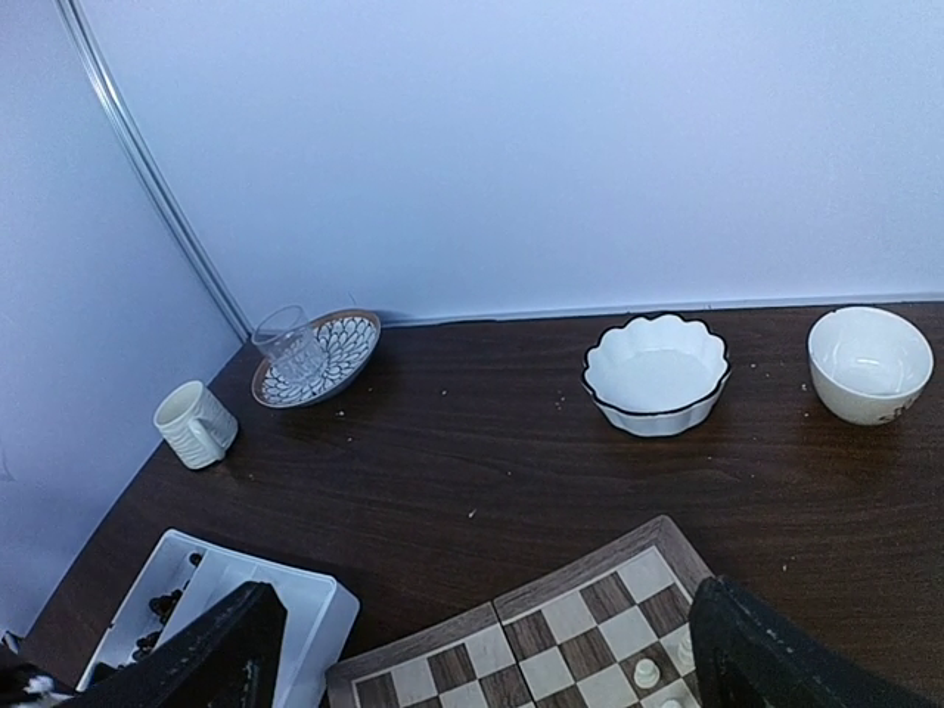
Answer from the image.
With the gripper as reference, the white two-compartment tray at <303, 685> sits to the left.
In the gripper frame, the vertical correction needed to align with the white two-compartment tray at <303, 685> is 26 cm down.
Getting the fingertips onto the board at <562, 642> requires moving 5 cm right, 20 cm down and 13 cm forward.
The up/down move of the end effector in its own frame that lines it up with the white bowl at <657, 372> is 12 cm down.
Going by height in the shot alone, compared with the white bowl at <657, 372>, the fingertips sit lower.
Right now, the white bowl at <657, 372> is 43 cm from the gripper tips.
